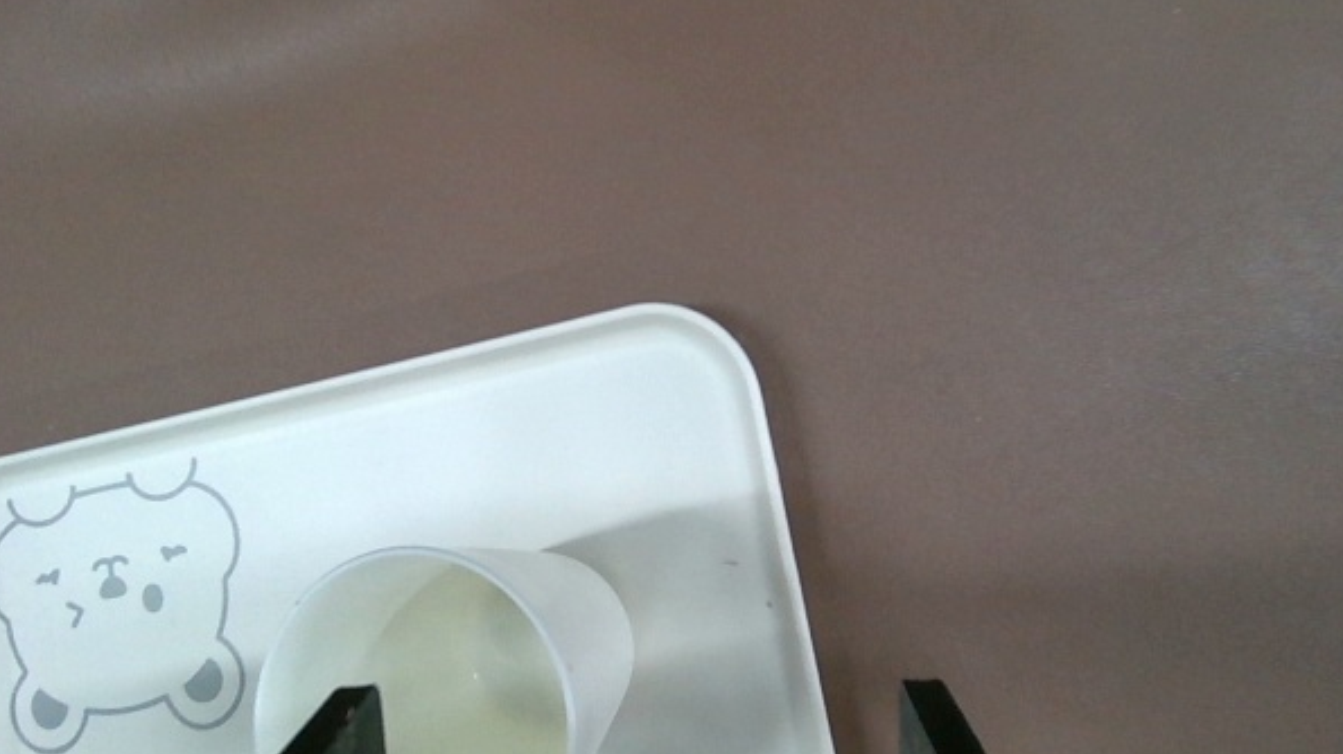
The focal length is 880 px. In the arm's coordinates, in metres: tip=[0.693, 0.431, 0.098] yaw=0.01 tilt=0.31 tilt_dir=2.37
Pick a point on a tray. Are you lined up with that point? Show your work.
Tray: at (599, 441)
Going straight down, the gripper lands at: (730, 613)
Error right in the picture ~ -0.040 m
Error up in the picture ~ 0.051 m
Picture right, in the arm's axes = (cos(yaw), sin(yaw)) = (cos(0.01), sin(0.01)) = (1.000, 0.010)
Picture up, in the arm's axes = (-sin(yaw), cos(yaw)) = (-0.010, 1.000)
Move = error right * picture right + error up * picture up = -0.040 * (1.000, 0.010) + 0.051 * (-0.010, 1.000) = (-0.041, 0.051) m
Target = tip + move = (0.693, 0.431) + (-0.041, 0.051) = (0.652, 0.482) m
Distance to move = sqrt((-0.041)**2 + 0.051**2) = 0.065 m
Lined up (within 0.02 m)? 0.065 >= 0.02, so no
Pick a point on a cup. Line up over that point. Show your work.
Cup: at (495, 655)
Going straight down, the gripper lands at: (730, 613)
Error right in the picture ~ -0.072 m
Error up in the picture ~ -0.013 m
Picture right, in the arm's axes = (cos(yaw), sin(yaw)) = (cos(0.01), sin(0.01)) = (1.000, 0.010)
Picture up, in the arm's axes = (-sin(yaw), cos(yaw)) = (-0.010, 1.000)
Move = error right * picture right + error up * picture up = -0.072 * (1.000, 0.010) + (-0.013) * (-0.010, 1.000) = (-0.072, -0.014) m
Target = tip + move = (0.693, 0.431) + (-0.072, -0.014) = (0.621, 0.417) m
Distance to move = sqrt((-0.072)**2 + (-0.014)**2) = 0.073 m
Lined up already (within 0.02 m)? 0.073 >= 0.02, so no
